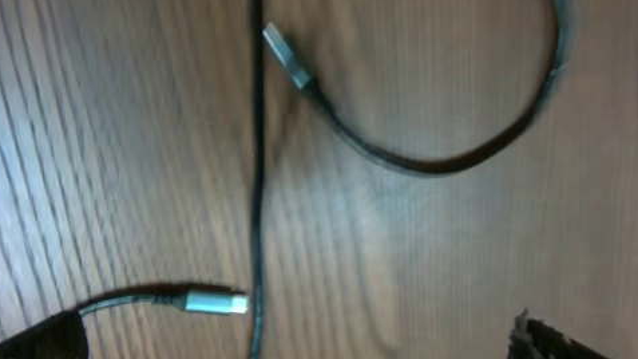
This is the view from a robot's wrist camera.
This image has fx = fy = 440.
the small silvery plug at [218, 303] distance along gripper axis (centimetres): 8.9
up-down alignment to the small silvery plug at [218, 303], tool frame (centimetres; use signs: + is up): -6.9
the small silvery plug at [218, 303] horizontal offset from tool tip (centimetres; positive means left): 3.9
